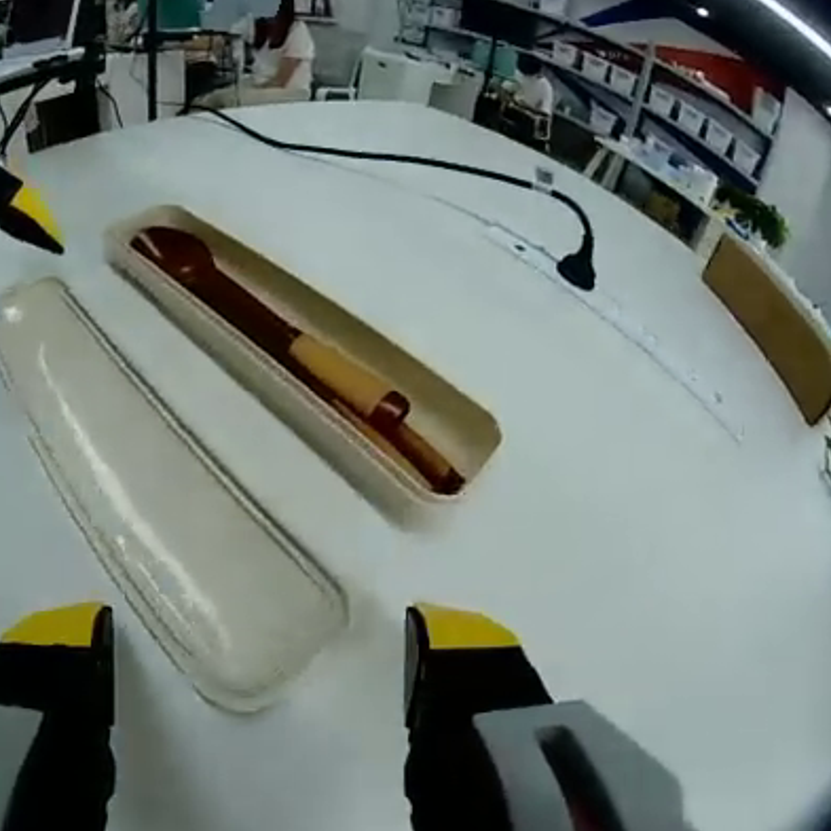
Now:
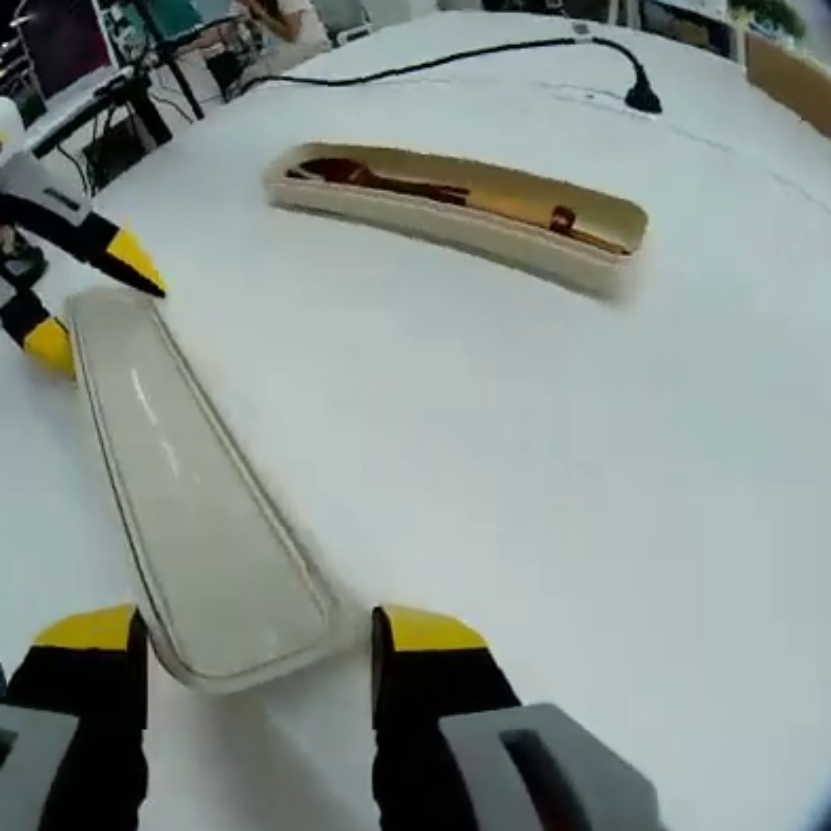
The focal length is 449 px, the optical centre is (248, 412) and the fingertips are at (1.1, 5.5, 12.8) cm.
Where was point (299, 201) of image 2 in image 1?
[129, 269]
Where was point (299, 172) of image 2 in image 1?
[144, 240]
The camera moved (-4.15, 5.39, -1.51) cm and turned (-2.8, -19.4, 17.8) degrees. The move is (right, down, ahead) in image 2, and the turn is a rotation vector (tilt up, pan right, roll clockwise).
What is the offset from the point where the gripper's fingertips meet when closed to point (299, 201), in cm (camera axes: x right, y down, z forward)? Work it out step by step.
In image 1: (129, 269)
Lens distortion: too large to triangulate
Depth ≈ 26.6 cm
Right of the camera ≈ 3.3 cm
Down from the camera ≈ -13.6 cm
From the fingertips = (right, down, depth) - fingertips = (3.3, -13.6, 26.6) - (1.1, 5.5, 12.8) = (2.2, -19.1, 13.8) cm
Between the fingers? no
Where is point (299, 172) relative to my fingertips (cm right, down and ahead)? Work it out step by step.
In image 1: (144, 240)
Lens distortion: too large to triangulate
Depth ≈ 26.3 cm
Right of the camera ≈ 3.3 cm
Down from the camera ≈ -15.7 cm
From the fingertips = (right, down, depth) - fingertips = (3.3, -15.7, 26.3) - (1.1, 5.5, 12.8) = (2.2, -21.2, 13.5) cm
Between the fingers? no
